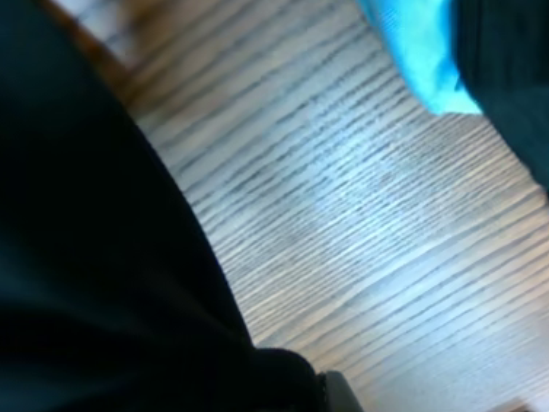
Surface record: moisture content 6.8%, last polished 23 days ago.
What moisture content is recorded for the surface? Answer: The recorded moisture content is 6.8%.
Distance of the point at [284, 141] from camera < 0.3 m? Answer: yes
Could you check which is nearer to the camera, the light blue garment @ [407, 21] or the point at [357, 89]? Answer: the light blue garment @ [407, 21]
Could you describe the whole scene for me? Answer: A wood-grain surface with dark streaks fills the middle of the view, with light reflecting off it. A large black shape covers the left side. In the upper right there is a bright blue piece of material next to something black.
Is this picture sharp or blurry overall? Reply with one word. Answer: Blurry
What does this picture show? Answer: It shows a close view of a wood-grain surface with a large black shape on the left and blue and black material at the upper right.
